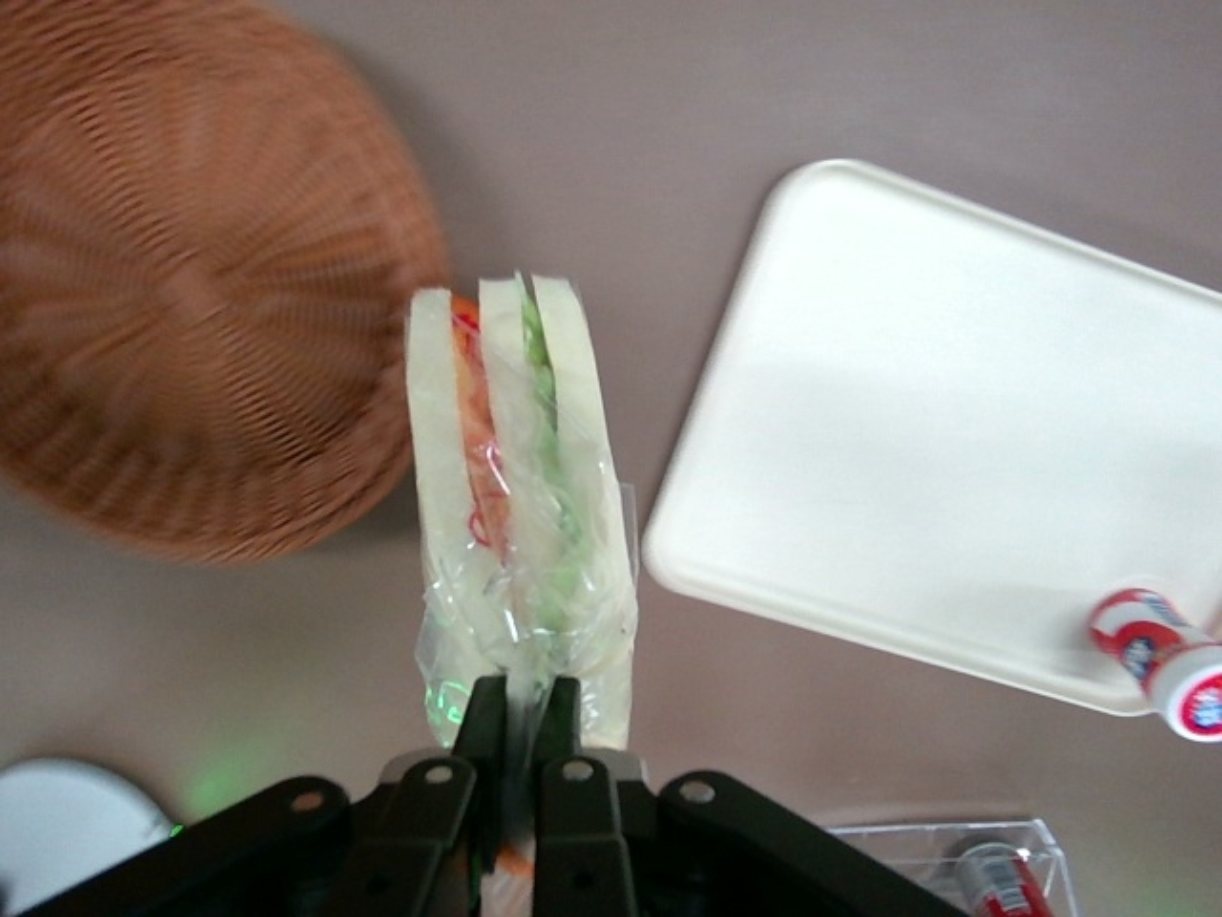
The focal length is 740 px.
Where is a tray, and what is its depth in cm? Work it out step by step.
Pixel: (917, 440)
Endpoints: (925, 662), (1049, 231)
Size in the image = sqrt((1049 - 925)**2 + (662 - 231)**2) = 448 px
Actual size ~ 27.7 cm
Depth = focal length * actual size / size in the image = 740 * 27.7 / 448 = 45.8 cm
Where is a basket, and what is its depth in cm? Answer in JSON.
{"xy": [172, 287], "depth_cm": 40.5}
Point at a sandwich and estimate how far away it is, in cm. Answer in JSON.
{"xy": [520, 554], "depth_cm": 17.9}
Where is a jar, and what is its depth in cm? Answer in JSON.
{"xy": [1161, 660], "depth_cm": 43.1}
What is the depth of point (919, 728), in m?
0.523
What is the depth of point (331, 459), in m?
0.427
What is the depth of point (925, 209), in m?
0.394
